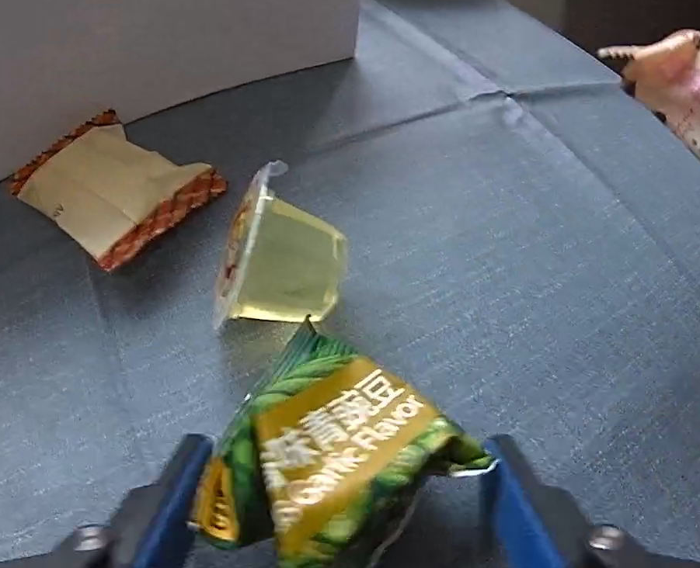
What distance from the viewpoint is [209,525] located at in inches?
3.43

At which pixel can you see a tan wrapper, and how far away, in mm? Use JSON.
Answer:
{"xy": [119, 188], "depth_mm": 154}

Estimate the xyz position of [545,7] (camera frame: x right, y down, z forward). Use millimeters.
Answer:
(278, -405, 565)

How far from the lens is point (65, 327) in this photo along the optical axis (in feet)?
0.458

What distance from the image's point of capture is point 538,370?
14.4 cm

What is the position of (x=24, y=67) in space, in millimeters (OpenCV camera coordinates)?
(-132, -92, 148)

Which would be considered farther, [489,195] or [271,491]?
[489,195]

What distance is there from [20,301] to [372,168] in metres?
0.146

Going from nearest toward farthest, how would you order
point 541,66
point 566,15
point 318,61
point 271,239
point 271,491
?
point 271,491 → point 271,239 → point 318,61 → point 541,66 → point 566,15

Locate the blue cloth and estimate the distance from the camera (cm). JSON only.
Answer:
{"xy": [514, 245], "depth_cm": 17.2}

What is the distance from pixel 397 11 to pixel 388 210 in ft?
0.639

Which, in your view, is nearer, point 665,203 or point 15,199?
point 15,199

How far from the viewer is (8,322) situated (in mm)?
138

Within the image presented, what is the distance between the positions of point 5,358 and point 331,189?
135 millimetres

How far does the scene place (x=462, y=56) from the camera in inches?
10.07

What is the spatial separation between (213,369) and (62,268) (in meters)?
0.074

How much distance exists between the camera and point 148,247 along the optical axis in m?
0.160

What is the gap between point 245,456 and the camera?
94 mm

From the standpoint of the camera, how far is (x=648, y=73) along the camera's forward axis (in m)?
0.100
